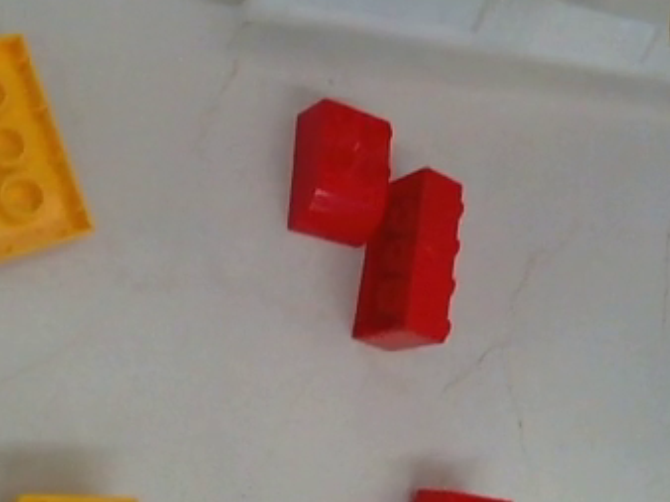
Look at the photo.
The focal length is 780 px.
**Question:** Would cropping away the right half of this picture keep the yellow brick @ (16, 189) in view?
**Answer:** yes

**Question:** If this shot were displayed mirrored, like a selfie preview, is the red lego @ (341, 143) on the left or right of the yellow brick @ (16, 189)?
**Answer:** left

